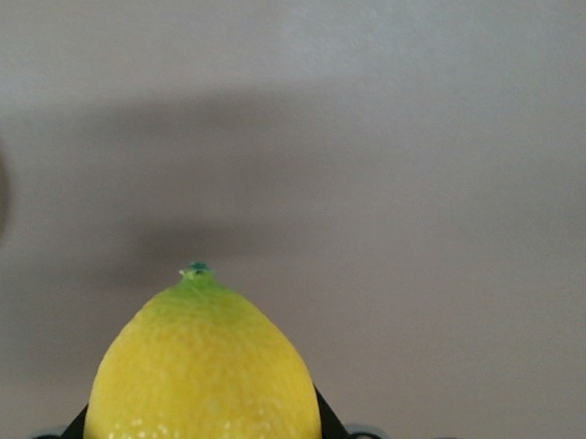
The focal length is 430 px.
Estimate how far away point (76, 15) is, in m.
0.34
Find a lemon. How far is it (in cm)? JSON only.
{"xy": [204, 412], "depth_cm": 9.2}
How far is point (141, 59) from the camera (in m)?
0.34
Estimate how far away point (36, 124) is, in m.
0.37
